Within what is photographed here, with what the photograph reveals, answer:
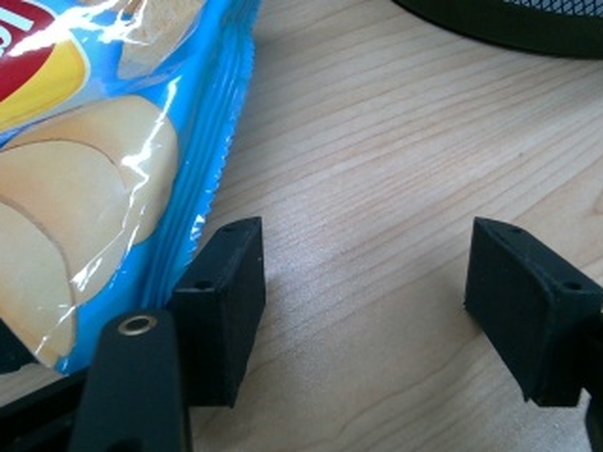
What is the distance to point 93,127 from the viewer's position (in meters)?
0.098

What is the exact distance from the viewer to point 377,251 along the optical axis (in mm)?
114

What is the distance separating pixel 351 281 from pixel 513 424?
0.166 ft

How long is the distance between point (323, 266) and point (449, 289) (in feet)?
0.114

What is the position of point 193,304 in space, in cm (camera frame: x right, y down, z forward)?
(-1.8, 1.3, 6.9)

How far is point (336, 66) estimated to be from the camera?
0.507ft

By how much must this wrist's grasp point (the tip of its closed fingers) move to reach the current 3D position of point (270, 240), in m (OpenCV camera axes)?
(-0.025, -0.004, 0.006)

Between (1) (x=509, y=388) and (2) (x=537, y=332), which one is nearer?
(2) (x=537, y=332)

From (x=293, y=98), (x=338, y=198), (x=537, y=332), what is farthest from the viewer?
(x=293, y=98)

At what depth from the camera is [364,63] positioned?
15.5cm

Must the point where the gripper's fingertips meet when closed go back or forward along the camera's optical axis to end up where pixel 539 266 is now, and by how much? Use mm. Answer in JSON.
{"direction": "back", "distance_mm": 44}

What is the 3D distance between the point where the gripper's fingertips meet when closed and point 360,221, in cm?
1.1

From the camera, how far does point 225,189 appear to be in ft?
0.421

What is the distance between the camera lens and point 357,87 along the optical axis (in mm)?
149

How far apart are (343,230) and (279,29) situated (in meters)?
0.098

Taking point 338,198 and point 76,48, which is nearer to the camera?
point 76,48

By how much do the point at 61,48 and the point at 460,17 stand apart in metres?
0.138

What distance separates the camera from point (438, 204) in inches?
4.77

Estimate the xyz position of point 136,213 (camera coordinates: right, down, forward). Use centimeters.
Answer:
(-3.6, -0.3, 9.3)

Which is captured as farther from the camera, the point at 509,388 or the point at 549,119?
the point at 549,119

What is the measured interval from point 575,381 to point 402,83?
114 mm

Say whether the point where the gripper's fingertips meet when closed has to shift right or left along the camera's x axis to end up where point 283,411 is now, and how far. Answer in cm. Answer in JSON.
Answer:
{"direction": "left", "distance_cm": 2.1}

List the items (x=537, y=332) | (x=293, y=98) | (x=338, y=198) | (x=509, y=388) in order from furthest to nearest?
1. (x=293, y=98)
2. (x=338, y=198)
3. (x=509, y=388)
4. (x=537, y=332)

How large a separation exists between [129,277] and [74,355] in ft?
0.059

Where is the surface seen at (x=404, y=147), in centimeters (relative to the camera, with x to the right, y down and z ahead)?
(3.4, -2.6, 13.3)

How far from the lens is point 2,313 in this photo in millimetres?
84

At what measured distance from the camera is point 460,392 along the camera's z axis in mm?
94
